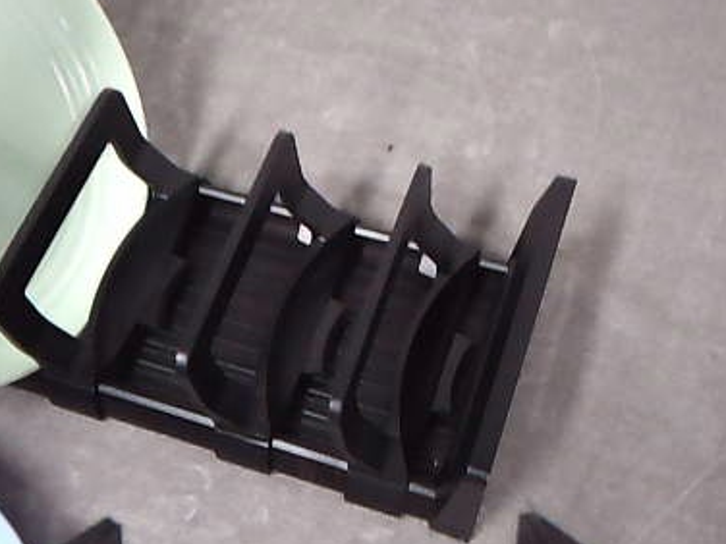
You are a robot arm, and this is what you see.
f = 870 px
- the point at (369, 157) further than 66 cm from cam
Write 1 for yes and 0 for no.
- 0
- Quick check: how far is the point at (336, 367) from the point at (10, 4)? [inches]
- 8 in
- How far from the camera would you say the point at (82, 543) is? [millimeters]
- 108 mm
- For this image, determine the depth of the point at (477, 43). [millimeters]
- 457 mm
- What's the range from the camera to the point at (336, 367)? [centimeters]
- 36 cm
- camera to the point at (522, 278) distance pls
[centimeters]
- 31 cm
